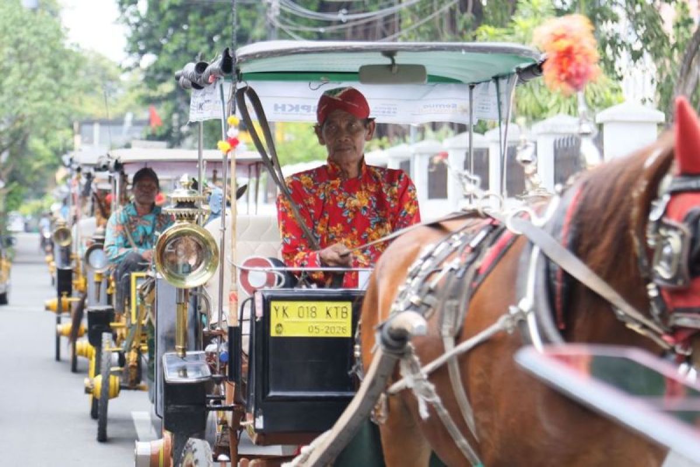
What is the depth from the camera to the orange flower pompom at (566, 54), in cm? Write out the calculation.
Edge pixels: (556, 17), (578, 91)
Physical size across the line of sight ≈ 23.5 cm
Size in pixels = √((578 - 556)² + (91 - 17)²) = 77 px
Focal length ≈ 1400 px
Depth = focal length · physical size / size in pixels = 1400 · 23.5 / 77 = 427.3 cm
